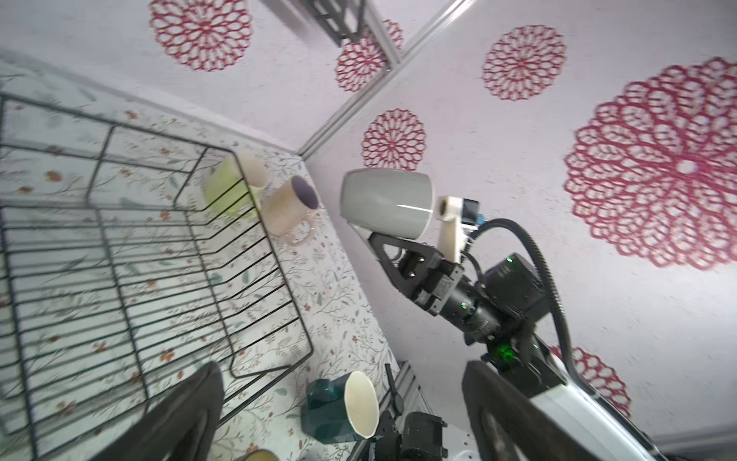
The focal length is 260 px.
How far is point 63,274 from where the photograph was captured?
282mm

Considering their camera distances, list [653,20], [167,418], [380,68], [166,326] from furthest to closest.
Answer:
[380,68], [653,20], [166,326], [167,418]

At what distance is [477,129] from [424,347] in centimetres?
60.3

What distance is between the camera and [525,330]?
0.32m

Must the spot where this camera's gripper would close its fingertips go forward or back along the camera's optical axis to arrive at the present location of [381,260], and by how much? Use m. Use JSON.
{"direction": "forward", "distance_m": 0.225}

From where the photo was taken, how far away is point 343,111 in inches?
33.22

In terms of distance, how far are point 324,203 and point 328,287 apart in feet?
1.18

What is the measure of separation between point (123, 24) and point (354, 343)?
0.70 meters

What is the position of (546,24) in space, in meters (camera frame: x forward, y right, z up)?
(0.602, 0.460, 0.448)

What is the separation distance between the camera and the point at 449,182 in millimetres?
728

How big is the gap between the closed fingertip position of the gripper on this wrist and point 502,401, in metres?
0.05

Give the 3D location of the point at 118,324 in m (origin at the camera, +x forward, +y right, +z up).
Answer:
(0.299, -0.269, -0.105)

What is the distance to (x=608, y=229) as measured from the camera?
574mm

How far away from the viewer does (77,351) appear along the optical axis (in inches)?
10.41

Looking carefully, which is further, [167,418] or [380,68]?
[380,68]

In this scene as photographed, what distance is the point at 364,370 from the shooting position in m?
0.61

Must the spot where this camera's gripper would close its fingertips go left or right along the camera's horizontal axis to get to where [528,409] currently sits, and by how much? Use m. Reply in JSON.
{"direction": "right", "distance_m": 0.047}

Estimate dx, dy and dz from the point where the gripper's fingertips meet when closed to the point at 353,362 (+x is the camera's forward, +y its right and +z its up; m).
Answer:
(0.496, 0.006, -0.238)

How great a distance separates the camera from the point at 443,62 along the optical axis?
71.3 cm

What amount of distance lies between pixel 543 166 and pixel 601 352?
0.42 meters

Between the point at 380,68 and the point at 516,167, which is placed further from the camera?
the point at 380,68

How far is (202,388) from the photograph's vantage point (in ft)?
0.27

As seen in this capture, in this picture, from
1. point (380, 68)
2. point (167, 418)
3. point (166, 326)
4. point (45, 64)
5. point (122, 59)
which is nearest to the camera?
point (167, 418)

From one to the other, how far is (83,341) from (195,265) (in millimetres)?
150

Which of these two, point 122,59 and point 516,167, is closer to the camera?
point 122,59

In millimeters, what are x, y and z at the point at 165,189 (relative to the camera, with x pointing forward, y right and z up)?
(426, -305, 60)

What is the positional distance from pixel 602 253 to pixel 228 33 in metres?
0.90
